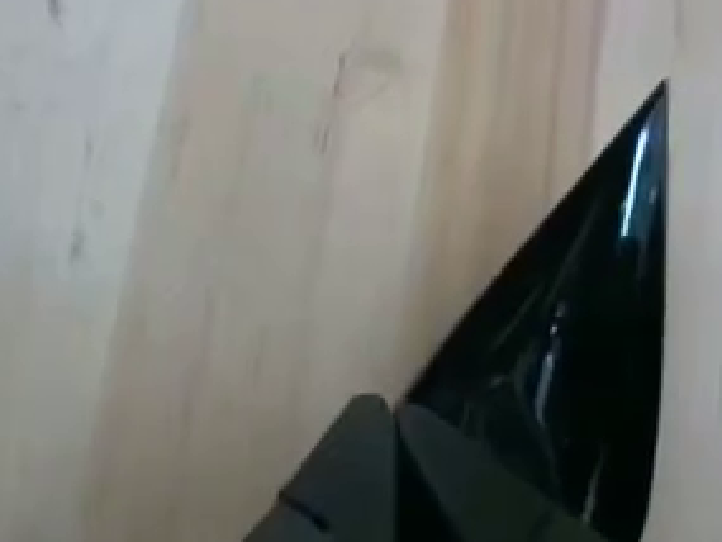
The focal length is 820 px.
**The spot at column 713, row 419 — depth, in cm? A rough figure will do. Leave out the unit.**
16

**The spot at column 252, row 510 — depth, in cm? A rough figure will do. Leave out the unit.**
12

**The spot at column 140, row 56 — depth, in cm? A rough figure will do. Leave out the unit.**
12

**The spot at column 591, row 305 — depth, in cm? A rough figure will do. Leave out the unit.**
14

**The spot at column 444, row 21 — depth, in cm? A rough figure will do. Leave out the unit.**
14

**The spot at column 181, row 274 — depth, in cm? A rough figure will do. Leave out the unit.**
12

